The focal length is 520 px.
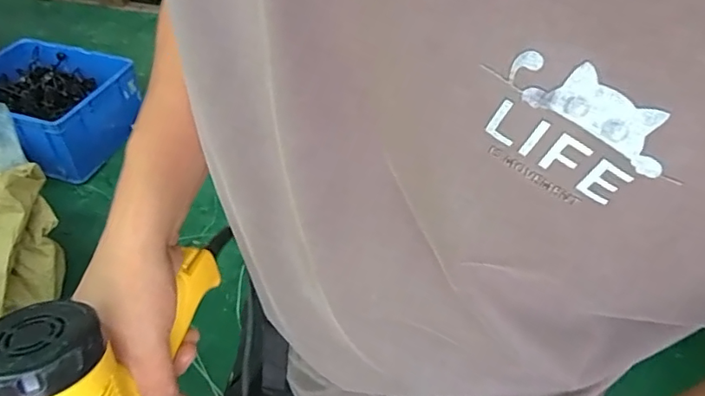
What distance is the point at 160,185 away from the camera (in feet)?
1.115

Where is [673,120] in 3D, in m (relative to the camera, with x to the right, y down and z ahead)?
(0.085, -0.020, 0.151)

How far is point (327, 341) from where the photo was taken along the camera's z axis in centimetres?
34.5

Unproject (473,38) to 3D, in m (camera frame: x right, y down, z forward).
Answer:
(0.035, -0.048, 0.163)

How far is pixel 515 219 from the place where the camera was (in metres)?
0.195

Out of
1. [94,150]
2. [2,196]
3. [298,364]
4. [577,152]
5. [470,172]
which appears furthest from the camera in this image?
[94,150]

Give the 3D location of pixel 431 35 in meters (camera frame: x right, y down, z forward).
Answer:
(0.024, -0.051, 0.171)

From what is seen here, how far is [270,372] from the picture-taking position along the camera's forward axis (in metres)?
0.501

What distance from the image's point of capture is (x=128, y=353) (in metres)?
0.313

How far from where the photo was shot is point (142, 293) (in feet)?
1.050

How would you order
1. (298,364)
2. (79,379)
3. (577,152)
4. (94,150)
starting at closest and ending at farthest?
(577,152) → (79,379) → (298,364) → (94,150)

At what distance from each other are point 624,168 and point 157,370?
0.282 meters

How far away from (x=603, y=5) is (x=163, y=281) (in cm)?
28.4

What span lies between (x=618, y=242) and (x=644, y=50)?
2.75 inches

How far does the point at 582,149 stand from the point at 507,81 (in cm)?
3.0

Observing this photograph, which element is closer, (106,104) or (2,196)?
(2,196)

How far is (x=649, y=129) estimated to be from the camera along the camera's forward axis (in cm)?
15.5

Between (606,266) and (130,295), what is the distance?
0.263 m

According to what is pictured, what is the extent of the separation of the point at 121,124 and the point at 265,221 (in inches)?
72.96

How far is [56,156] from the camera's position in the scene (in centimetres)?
175.3

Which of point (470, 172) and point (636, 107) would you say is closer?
point (636, 107)

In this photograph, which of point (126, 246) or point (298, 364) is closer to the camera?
point (126, 246)

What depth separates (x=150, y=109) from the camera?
364mm
